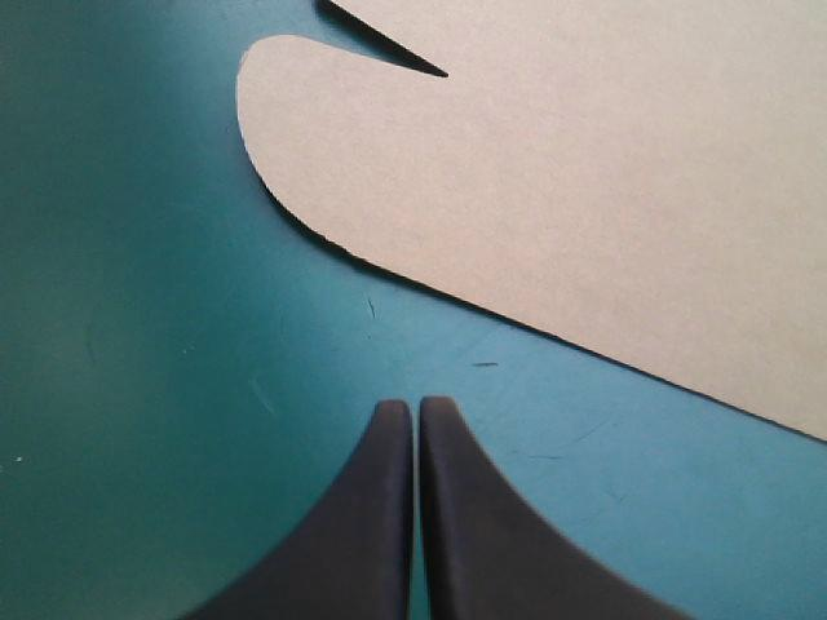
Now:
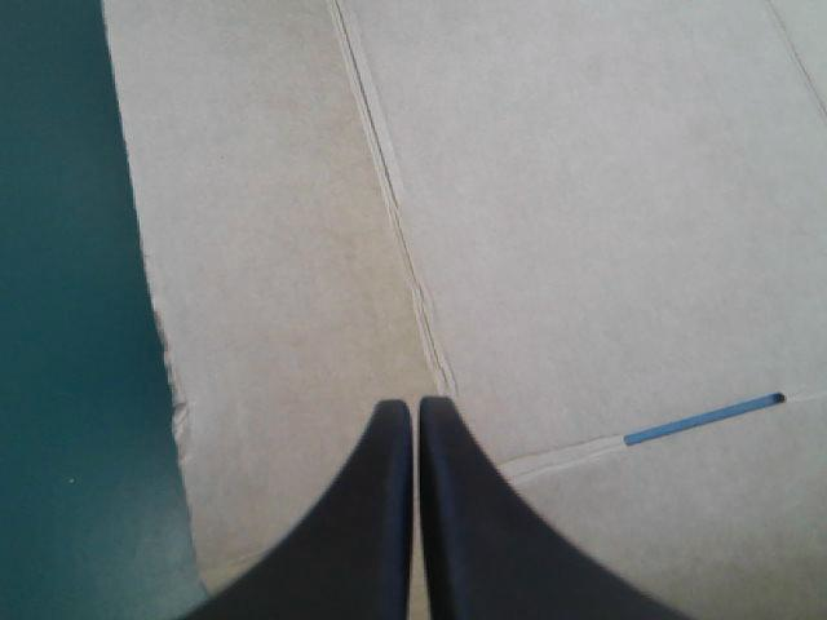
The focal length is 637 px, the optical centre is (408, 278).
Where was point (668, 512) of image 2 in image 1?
[608, 414]
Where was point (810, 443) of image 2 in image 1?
[730, 335]
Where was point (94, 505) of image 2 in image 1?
[42, 483]
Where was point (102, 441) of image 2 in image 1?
[50, 419]
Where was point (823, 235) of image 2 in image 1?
[709, 160]
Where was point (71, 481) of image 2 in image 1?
[18, 462]
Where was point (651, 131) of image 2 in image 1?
[547, 96]
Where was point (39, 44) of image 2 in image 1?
out of view
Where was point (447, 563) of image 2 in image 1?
on the gripper
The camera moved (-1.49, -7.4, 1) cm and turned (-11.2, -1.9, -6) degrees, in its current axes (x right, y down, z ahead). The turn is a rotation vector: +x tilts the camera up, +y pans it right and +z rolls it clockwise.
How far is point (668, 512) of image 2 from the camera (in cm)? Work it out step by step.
Same point in image 1: (608, 414)
Lens distortion: small
Corrected for the turn = (608, 414) rotated by (11.2, 1.9, 6) degrees = (617, 309)
Shift in y = 309 − 512 = -203 px
Pixels from centre = 309 − 278 = 31 px
Depth = (focal length × move down − pixels from centre × move ahead) ÷ shift = (637 × (-7.4) − 31 × 1) ÷ (-203) = (-4713.8 − 31) ÷ (-203) = -4744.8 ÷ (-203) = 23.4 cm
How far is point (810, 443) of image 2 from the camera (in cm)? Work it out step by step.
Same point in image 1: (730, 335)
Lens distortion: small
Corrected for the turn = (730, 335) rotated by (11.2, 1.9, 6) degrees = (754, 245)
Shift in y = 245 − 443 = -198 px
Pixels from centre = 245 − 278 = -33 px
Depth = (focal length × move down − pixels from centre × move ahead) ÷ shift = (637 × (-7.4) − (-33) × 1) ÷ (-198) = (-4713.8 − (-33)) ÷ (-198) = -4680.8 ÷ (-198) = 23.6 cm
